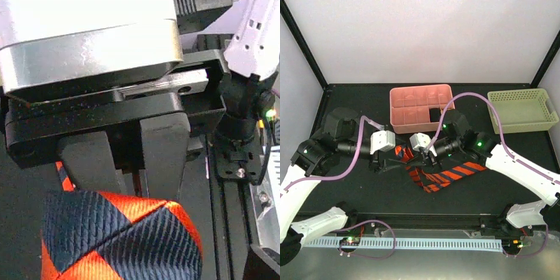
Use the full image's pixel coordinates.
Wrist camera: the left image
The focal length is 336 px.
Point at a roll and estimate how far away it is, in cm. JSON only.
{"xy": [119, 270], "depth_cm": 7.0}
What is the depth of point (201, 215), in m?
0.492
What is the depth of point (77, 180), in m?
0.127
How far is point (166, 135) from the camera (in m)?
0.128
